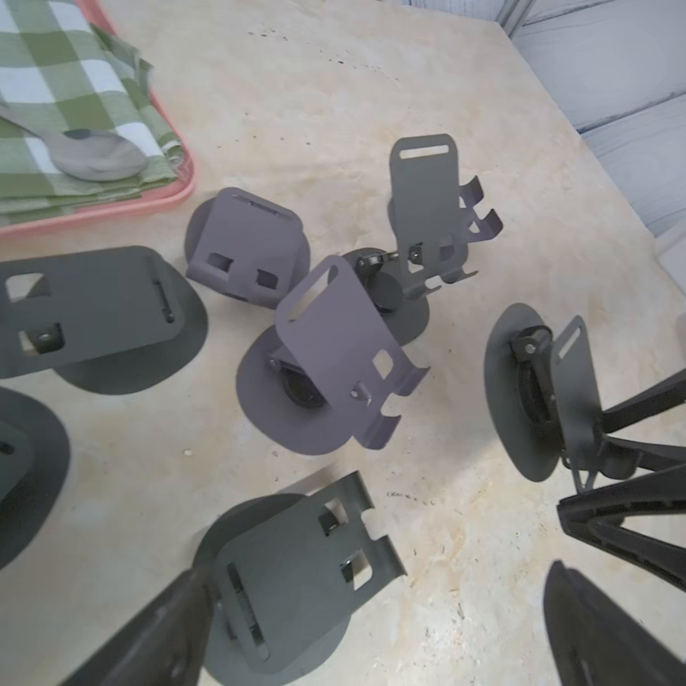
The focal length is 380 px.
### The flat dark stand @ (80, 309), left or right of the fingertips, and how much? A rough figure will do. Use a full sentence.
The left-right offset of the flat dark stand @ (80, 309) with respect to the end effector is 14 centimeters to the left.

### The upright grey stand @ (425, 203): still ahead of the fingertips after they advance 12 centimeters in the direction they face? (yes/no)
yes

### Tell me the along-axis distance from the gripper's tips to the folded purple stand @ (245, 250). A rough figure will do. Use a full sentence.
In the pointing direction, the distance still to close between the jaws and the folded purple stand @ (245, 250) is 18 centimeters.

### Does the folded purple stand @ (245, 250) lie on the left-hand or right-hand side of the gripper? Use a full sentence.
The folded purple stand @ (245, 250) lies to the gripper's left.

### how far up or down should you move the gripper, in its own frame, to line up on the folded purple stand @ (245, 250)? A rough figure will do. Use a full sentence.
In the wrist view, the vertical jog that puts the tool tip in line with the folded purple stand @ (245, 250) is 4 centimeters up.

